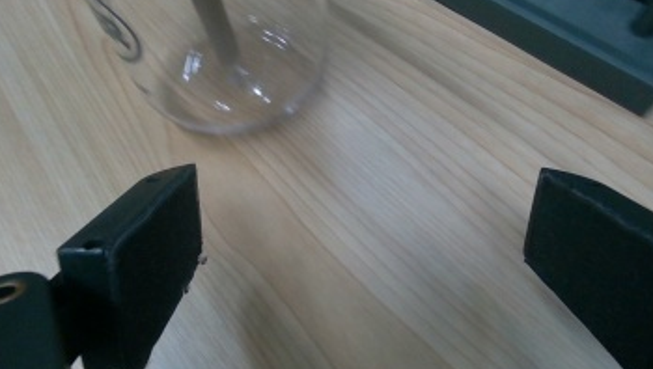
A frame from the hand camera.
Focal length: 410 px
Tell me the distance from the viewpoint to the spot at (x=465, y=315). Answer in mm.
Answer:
114mm
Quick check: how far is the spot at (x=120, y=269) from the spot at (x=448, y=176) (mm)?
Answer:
106mm
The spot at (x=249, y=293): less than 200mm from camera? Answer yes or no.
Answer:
yes
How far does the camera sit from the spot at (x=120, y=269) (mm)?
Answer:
62mm
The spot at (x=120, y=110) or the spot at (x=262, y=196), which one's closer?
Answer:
the spot at (x=262, y=196)
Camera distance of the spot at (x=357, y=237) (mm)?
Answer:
127mm
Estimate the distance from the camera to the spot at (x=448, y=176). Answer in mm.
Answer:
137mm
